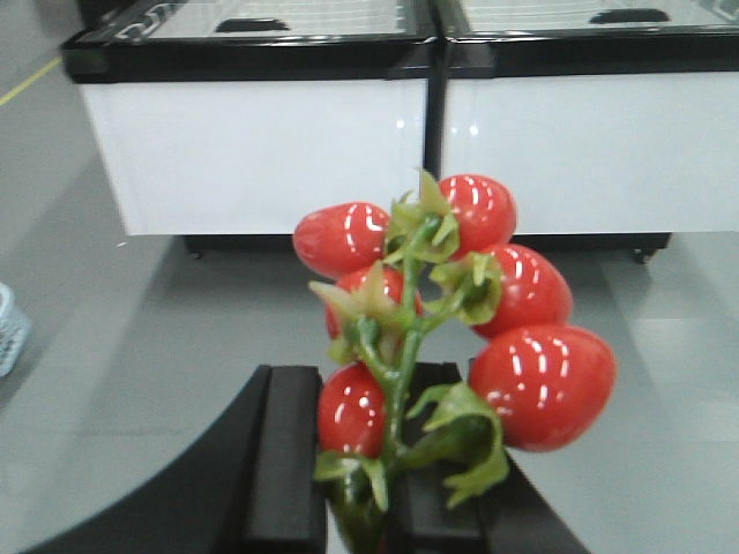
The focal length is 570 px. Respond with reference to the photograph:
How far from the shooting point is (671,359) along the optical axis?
5.001 ft

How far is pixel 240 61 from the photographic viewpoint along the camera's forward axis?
1.23m

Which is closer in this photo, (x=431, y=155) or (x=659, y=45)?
(x=659, y=45)

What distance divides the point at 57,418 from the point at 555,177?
1392 mm

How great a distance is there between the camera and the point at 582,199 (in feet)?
4.53

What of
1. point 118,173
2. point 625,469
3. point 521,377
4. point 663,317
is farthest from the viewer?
point 663,317

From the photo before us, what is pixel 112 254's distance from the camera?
6.746 ft

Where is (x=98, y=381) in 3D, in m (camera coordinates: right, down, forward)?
(-0.704, 0.357, 1.576)

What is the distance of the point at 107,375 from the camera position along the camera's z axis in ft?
5.22

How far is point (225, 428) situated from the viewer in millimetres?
107

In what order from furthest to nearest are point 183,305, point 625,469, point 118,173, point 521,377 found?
point 183,305 > point 118,173 > point 625,469 > point 521,377

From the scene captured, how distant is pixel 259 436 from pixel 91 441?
59.99 inches

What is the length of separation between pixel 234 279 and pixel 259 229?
0.45 metres

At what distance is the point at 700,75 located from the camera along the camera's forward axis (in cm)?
119.0

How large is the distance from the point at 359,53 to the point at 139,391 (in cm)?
104.5

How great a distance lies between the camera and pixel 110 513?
0.286 feet

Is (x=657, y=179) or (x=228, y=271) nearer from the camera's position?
(x=657, y=179)

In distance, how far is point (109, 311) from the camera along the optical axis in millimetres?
1809

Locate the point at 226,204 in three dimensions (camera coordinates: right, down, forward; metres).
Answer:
(-0.330, -0.121, 1.465)

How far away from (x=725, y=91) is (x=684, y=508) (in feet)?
2.90

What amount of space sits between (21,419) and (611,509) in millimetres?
1437

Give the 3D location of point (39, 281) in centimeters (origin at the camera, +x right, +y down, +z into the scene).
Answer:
(-107.3, 10.0, 195.5)

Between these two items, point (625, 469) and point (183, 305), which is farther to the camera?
point (183, 305)
